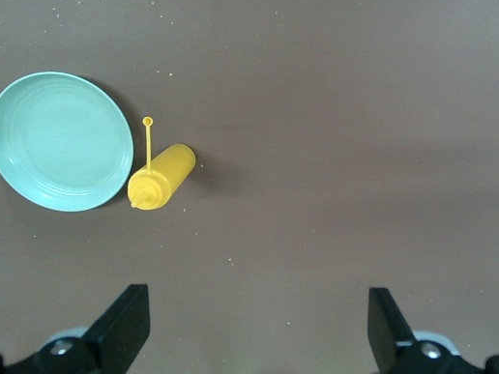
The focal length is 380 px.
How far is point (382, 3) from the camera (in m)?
0.503
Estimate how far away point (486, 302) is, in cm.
62.0
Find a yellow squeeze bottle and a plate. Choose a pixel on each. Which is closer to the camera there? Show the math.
Yellow squeeze bottle: pixel (154, 184), depth ≈ 40.3 cm
Plate: pixel (59, 137), depth ≈ 53.3 cm
Comparison: 40.3 < 53.3
Closer to the camera: yellow squeeze bottle
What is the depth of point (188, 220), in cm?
57.3
